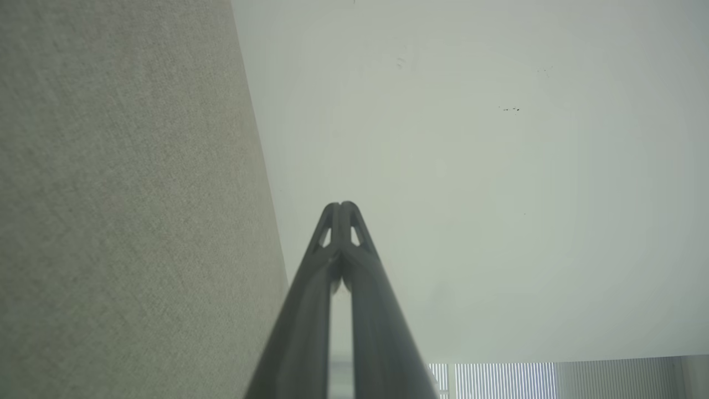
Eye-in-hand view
depth check: the point at x=77, y=371 vs the point at x=166, y=122, which is farther
Answer in a sentence. Answer: The point at x=166, y=122 sits farther back.
So how far is the point at x=284, y=148 from the point at x=60, y=51? Tell me briefly. Answer: approx 0.534 metres
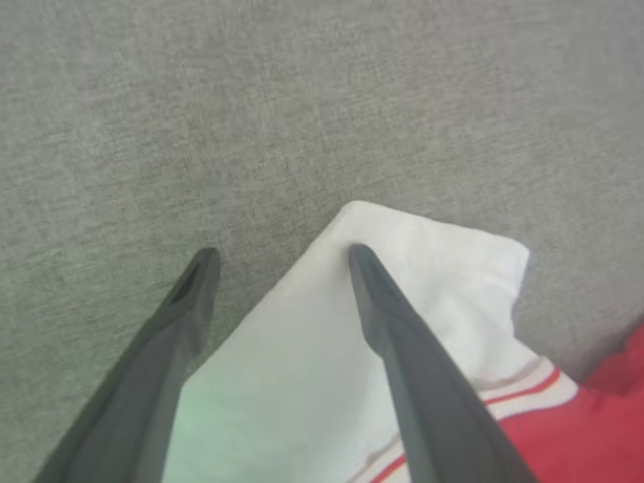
So how far is the point at x=300, y=394 from the point at x=77, y=348? Tell me briefly. Answer: approx 0.078 metres
